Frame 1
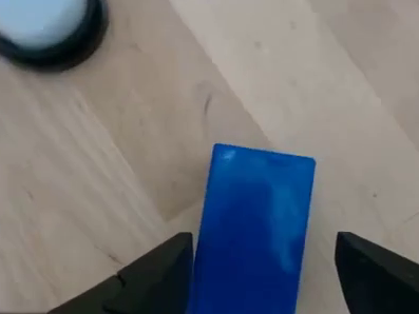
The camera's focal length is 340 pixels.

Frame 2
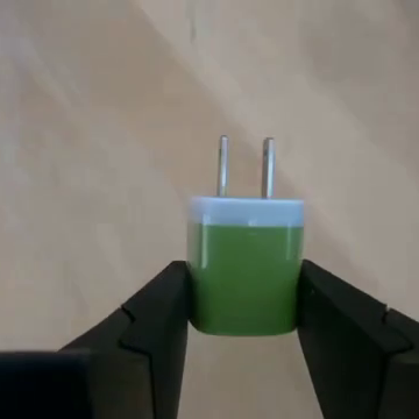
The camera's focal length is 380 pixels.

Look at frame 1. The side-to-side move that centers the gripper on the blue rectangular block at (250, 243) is 5 mm left.
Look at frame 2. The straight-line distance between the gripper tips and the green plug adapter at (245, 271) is 18 mm.
